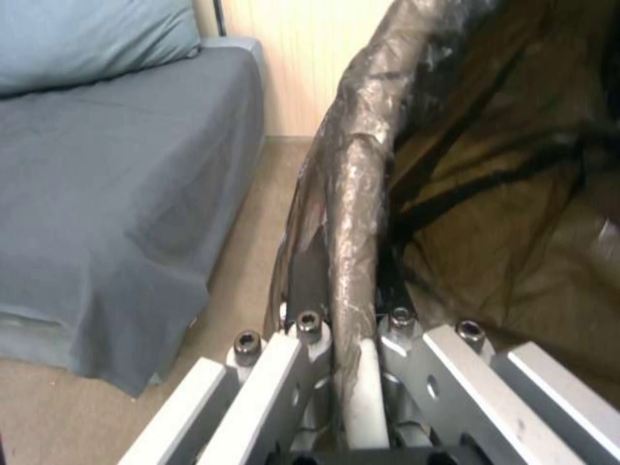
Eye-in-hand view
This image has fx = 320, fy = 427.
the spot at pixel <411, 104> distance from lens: 0.132 m
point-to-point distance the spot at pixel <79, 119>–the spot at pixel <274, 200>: 0.494 m
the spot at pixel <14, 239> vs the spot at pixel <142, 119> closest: the spot at pixel <14, 239>
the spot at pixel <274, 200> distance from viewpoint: 0.965 m
